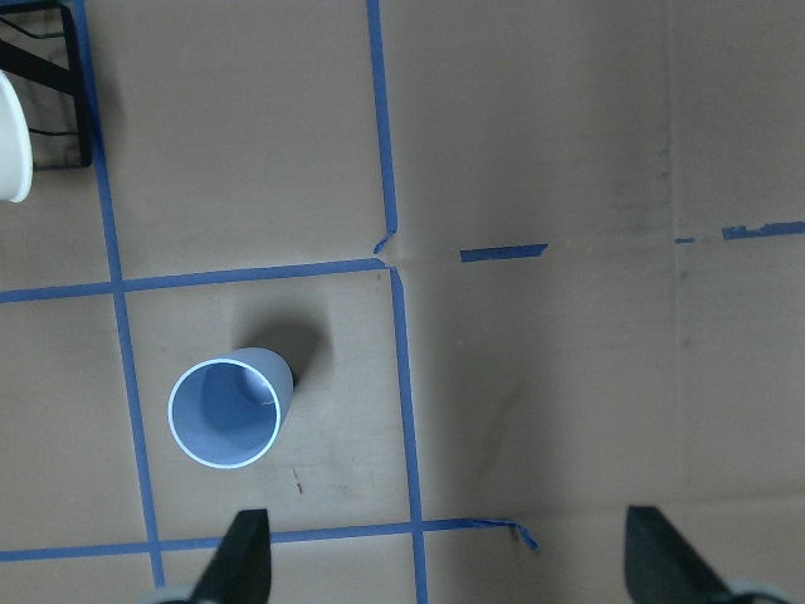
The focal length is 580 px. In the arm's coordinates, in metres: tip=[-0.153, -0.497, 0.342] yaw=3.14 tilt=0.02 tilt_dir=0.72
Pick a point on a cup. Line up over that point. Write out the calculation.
Cup: at (228, 405)
Spot straight below the gripper: (425, 323)
Offset right in the image ~ -0.167 m
Offset up in the image ~ -0.064 m
Image right, in the arm's axes = (cos(yaw), sin(yaw)) = (cos(3.14), sin(3.14)) = (-1.000, 0.002)
Image up, in the arm's axes = (-sin(yaw), cos(yaw)) = (-0.002, -1.000)
Move = offset right * image right + offset up * image up = -0.167 * (-1.000, 0.002) + (-0.064) * (-0.002, -1.000) = (0.167, 0.064) m
Goal = tip + move = (-0.153, -0.497) + (0.167, 0.064) = (0.014, -0.433) m
Length of the move = sqrt(0.167**2 + 0.064**2) = 0.179 m
Lined up already (within 0.02 m)? 0.179 >= 0.02, so no
